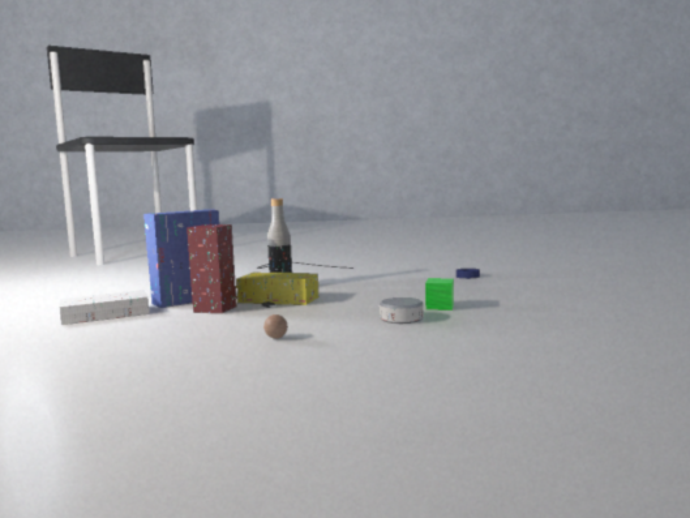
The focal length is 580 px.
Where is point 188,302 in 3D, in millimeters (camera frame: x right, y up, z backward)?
(-367, -101, -1347)

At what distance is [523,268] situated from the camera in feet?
5.497

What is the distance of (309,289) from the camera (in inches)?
51.40

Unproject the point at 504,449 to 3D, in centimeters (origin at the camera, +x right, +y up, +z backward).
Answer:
(15.9, -19.1, -59.0)

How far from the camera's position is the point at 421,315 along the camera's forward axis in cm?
111.2

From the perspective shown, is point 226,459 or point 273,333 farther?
point 273,333

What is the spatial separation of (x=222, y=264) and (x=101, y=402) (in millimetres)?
517

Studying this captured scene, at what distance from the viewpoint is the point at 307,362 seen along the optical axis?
88.8cm

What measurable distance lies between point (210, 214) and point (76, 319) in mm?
376

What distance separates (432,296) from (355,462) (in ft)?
2.162

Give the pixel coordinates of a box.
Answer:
(211, 268)

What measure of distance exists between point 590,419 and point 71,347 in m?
0.835

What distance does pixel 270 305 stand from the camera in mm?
1265

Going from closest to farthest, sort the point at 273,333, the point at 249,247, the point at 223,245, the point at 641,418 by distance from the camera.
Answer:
the point at 641,418
the point at 273,333
the point at 223,245
the point at 249,247

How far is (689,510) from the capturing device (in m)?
0.478

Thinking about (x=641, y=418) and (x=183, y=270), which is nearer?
(x=641, y=418)

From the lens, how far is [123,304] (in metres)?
1.226

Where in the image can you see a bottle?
[279, 240]

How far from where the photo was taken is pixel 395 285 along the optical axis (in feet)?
4.882
